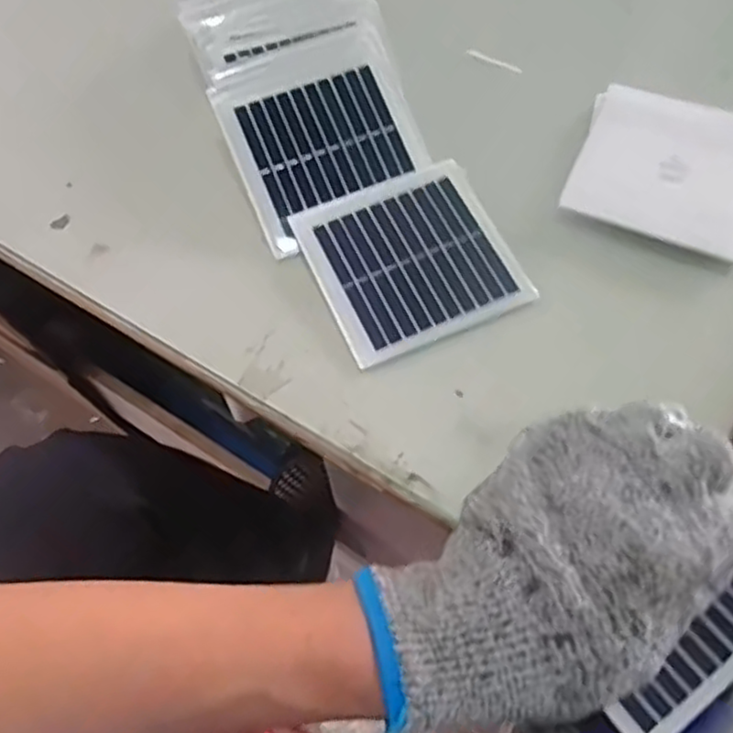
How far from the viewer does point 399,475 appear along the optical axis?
309 mm

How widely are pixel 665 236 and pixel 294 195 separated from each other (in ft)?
0.622

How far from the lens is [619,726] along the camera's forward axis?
254 millimetres

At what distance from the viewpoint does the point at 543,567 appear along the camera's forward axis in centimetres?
23.2

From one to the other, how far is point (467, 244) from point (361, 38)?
0.449 feet

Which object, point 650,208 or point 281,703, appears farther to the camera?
point 650,208

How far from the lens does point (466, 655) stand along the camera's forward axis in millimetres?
235

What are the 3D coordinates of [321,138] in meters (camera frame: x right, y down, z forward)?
(-0.024, -0.122, 0.378)

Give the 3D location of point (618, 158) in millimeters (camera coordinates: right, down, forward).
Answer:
(130, -108, 365)

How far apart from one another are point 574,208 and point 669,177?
0.167 feet

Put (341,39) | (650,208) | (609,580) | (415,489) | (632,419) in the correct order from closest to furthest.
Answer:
(609,580), (632,419), (415,489), (650,208), (341,39)

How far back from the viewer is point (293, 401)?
327 millimetres

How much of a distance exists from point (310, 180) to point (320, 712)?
254 millimetres

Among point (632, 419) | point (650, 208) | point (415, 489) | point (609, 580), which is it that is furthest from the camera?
point (650, 208)

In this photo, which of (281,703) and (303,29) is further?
(303,29)

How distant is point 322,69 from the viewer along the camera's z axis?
1.280ft

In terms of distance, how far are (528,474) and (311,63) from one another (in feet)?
0.863

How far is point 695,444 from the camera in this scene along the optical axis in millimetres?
242

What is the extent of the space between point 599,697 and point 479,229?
0.222 m

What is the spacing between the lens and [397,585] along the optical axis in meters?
0.252

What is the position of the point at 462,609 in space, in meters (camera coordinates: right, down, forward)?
(0.033, 0.083, 0.243)

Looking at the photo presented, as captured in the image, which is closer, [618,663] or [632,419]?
[618,663]

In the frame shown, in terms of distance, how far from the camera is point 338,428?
32.0cm
